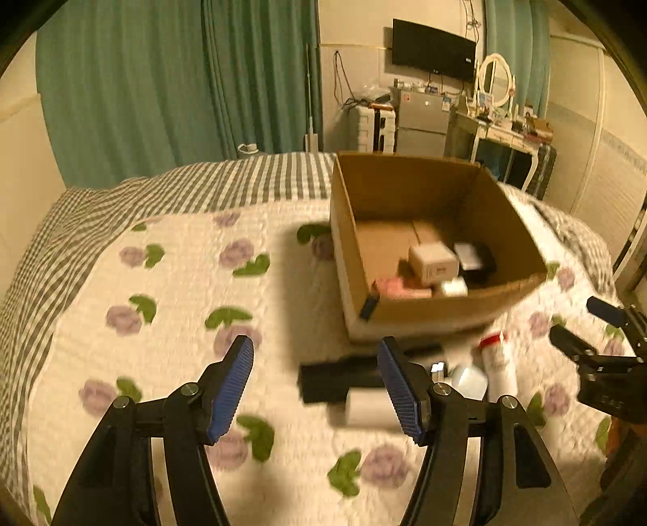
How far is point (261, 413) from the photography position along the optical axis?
0.640 ft

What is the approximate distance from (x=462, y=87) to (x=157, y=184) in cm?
230.9

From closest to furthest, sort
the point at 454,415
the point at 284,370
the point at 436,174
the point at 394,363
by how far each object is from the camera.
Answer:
the point at 454,415
the point at 394,363
the point at 284,370
the point at 436,174

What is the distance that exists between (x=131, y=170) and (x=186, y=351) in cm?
122.0

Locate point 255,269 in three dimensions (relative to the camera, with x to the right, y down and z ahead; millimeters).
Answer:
(-71, -8, 298)

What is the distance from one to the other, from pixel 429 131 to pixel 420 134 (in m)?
0.074

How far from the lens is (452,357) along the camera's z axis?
0.232 metres

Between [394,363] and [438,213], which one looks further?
[438,213]

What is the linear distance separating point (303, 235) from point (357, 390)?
0.206 meters

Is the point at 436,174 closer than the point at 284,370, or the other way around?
the point at 284,370

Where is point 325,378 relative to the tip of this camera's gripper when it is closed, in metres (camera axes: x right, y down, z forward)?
(0.011, 0.060, 0.087)

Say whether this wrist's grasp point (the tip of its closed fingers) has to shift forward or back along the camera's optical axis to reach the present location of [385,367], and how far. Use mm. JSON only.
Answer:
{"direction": "back", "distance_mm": 31}

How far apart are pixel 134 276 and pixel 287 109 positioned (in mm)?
2062

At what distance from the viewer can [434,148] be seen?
152.3 centimetres

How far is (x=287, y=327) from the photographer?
25.4 cm

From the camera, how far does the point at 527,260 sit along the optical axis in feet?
0.680

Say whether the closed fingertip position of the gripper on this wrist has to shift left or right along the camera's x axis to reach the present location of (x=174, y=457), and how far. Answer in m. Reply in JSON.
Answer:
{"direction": "left", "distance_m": 0.035}

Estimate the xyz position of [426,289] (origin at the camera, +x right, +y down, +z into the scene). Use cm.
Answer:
(13.2, 1.6, 27.1)

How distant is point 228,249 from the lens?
31.8cm

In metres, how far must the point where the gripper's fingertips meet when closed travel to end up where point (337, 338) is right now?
0.126

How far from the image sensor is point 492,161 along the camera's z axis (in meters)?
1.658

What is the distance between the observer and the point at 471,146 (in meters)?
1.464

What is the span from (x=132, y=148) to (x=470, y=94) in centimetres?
244.2

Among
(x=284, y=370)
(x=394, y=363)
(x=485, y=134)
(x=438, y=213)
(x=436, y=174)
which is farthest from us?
(x=485, y=134)

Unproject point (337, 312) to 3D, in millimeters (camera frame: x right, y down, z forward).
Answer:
(25, 39, 268)

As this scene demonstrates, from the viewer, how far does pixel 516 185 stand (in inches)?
65.00

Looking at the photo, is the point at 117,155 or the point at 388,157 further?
the point at 117,155
